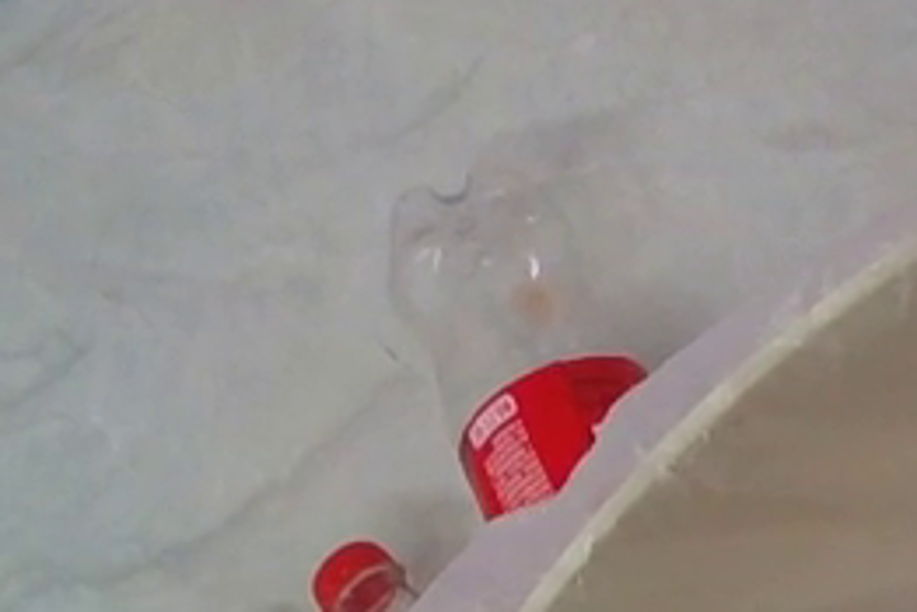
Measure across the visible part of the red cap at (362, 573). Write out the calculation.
Real size ~ 2.9 cm
Edge pixels: (324, 609), (386, 552)
Size in pixels = sqrt((386 - 324)**2 + (609 - 552)**2) = 84 px
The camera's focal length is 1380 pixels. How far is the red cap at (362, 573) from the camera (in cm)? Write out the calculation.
Distance = focal length * real size / size in pixels = 1380 * 2.9 / 84 = 47.6 cm
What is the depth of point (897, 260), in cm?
13.6
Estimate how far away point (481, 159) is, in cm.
58.6
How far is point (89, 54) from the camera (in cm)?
75.6
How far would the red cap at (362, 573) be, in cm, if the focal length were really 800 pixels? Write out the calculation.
Distance = focal length * real size / size in pixels = 800 * 2.9 / 84 = 27.6 cm
